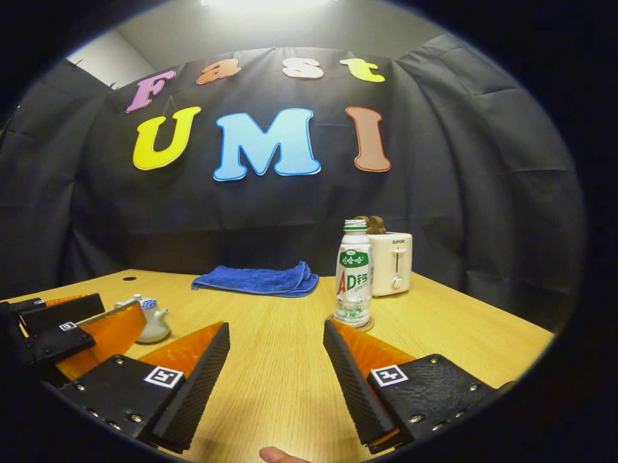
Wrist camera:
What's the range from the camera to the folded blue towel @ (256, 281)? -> 51.4 cm.
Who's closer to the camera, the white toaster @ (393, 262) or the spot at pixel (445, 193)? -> That's the white toaster @ (393, 262).
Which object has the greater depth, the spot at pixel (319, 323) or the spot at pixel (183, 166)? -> The farther one is the spot at pixel (183, 166).
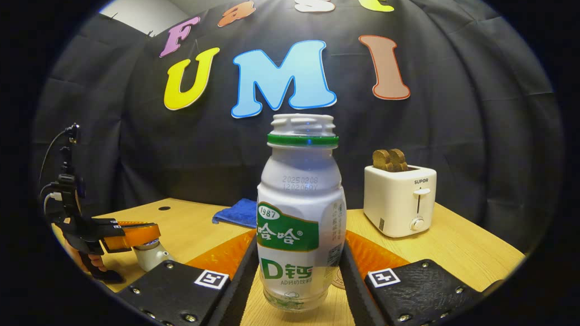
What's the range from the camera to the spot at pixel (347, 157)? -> 53.1 cm.
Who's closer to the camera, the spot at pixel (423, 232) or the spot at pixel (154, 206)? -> That's the spot at pixel (423, 232).
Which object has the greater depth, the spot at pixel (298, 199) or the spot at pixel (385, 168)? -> The farther one is the spot at pixel (385, 168).
